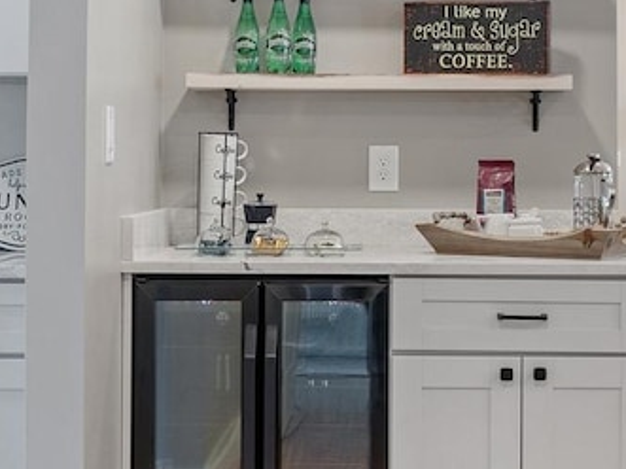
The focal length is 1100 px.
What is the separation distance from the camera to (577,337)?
8.06 ft

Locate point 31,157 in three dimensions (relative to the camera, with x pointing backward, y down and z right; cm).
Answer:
(-226, -15, -56)

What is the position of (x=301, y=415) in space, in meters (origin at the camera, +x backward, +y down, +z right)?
(-2.50, 0.41, -0.03)

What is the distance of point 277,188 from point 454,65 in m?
0.59

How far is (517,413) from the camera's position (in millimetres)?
2462

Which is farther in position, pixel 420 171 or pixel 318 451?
pixel 420 171

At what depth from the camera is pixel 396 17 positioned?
3009mm

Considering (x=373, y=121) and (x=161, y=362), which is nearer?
(x=161, y=362)

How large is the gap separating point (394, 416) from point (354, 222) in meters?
0.69

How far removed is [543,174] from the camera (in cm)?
297

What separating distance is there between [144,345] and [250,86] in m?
0.75

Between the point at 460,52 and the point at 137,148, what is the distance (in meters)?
0.88

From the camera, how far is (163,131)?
3.03m

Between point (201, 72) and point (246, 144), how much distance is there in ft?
0.74

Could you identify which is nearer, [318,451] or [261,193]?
[318,451]

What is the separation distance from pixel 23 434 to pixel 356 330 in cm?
81

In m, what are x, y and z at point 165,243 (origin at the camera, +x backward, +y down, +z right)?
(-2.96, 0.02, -0.39)

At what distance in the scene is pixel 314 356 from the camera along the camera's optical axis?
98.9 inches

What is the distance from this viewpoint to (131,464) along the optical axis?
2.53 m

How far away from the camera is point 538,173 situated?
2.97 m

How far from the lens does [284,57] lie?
293 cm
